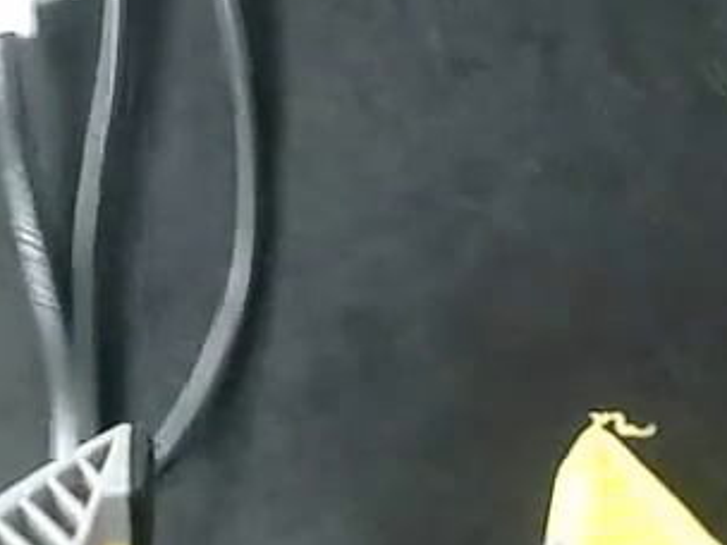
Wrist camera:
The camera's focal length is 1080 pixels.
Estimate the camera's range to the surface at x=297, y=331.
14.9 centimeters
Give the depth of the surface at x=178, y=328 relative to the camera.
15.4 centimeters
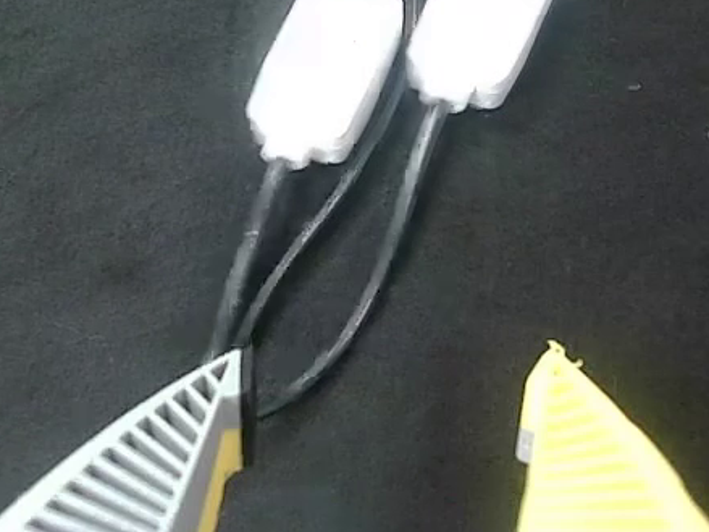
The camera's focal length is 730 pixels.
Estimate the camera's range to the surface at x=475, y=317.
19.4 centimeters
Give the depth of the surface at x=16, y=31 relative to the camera.
23.0 centimeters
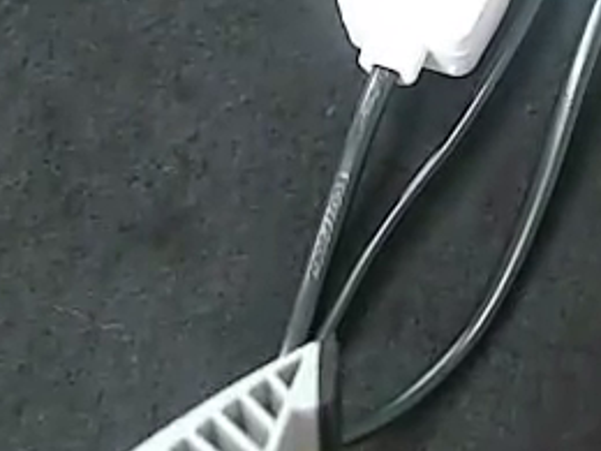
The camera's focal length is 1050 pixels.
Estimate the camera's range to the surface at x=488, y=285.
19.1 centimeters
Give the depth of the surface at x=165, y=225 relative to the camera.
20.9 centimeters
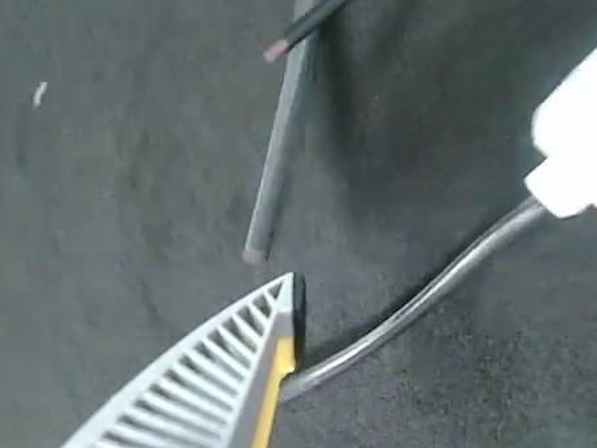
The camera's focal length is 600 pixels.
Estimate the camera's range to the surface at x=418, y=416.
16.9 centimeters
Give the depth of the surface at x=7, y=48 relative to the camera.
16.1 centimeters
